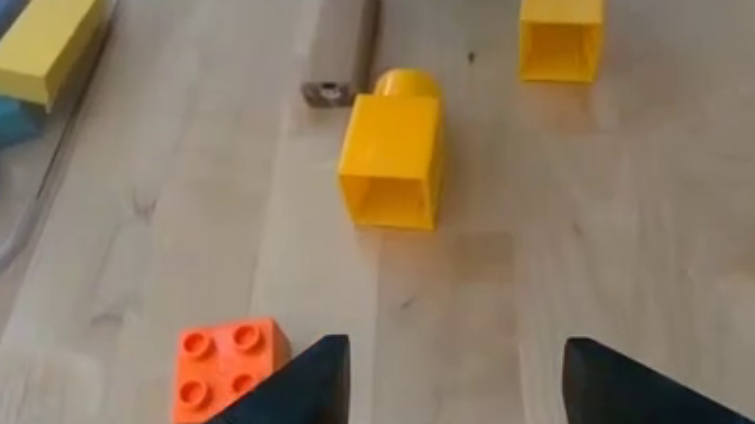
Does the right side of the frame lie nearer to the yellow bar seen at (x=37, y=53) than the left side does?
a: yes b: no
b

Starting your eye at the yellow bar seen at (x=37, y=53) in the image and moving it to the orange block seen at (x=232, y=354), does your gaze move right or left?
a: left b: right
b

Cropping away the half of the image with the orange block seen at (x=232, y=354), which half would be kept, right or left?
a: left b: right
b

